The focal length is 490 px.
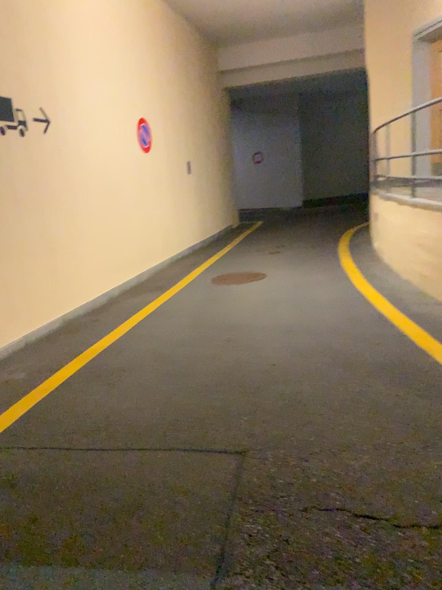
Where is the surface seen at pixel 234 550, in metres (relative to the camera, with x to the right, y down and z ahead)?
(0.06, 1.02, 1.90)

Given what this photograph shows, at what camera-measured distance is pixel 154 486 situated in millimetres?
2316

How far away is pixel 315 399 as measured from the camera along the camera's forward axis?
298 cm

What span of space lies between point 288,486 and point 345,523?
12.5 inches

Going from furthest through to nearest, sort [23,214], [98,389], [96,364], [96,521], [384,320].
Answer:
1. [23,214]
2. [384,320]
3. [96,364]
4. [98,389]
5. [96,521]

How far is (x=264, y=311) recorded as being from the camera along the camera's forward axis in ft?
15.8

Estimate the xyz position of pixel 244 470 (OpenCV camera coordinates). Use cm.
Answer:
(12, 88, 236)

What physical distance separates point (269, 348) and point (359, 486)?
5.82 ft

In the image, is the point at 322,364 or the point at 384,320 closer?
the point at 322,364

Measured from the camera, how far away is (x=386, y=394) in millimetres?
2949

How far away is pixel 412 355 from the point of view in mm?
3486

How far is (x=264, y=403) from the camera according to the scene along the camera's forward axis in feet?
9.82

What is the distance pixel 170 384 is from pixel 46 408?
83 cm

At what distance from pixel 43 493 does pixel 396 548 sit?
1.60 m

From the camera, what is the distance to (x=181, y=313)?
4.97 meters

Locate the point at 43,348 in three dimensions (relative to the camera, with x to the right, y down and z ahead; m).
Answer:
(-1.57, 0.53, 4.35)

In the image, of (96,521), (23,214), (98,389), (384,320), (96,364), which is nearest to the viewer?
(96,521)

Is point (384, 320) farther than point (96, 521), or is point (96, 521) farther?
point (384, 320)

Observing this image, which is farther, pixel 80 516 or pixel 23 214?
pixel 23 214

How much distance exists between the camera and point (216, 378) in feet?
11.3

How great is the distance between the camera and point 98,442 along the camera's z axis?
2.73 metres

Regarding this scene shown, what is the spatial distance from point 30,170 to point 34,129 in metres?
0.39

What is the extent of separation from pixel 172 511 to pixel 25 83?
13.6 feet
